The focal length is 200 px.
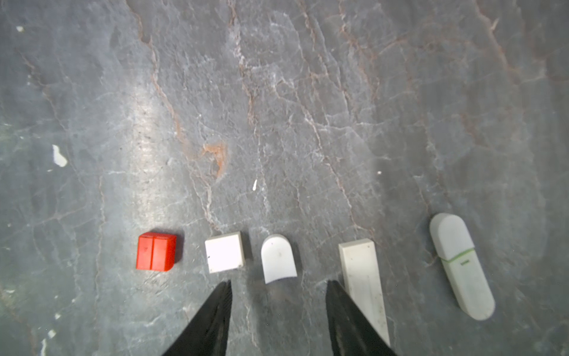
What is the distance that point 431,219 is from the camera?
116mm

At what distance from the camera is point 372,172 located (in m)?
0.115

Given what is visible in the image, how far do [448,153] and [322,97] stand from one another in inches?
3.20

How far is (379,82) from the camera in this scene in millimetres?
114

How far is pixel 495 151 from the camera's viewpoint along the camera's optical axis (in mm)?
119

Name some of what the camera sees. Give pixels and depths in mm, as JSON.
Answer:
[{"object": "red cap", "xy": [156, 252], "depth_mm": 102}, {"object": "round-ended white cap", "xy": [279, 258], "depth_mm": 105}, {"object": "square white cap", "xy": [224, 252], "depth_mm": 104}]

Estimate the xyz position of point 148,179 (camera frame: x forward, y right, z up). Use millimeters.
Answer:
(109, -71, -1)

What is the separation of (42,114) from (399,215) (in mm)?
203

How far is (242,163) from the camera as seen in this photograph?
0.364ft

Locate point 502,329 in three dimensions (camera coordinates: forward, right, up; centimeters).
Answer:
(12.0, 13.6, -8.6)

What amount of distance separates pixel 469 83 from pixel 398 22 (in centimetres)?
5.4

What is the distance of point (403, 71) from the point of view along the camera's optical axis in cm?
11.5

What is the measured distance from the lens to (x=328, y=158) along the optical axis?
11.4 cm

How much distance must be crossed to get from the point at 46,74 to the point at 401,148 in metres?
0.198

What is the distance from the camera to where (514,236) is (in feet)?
0.394
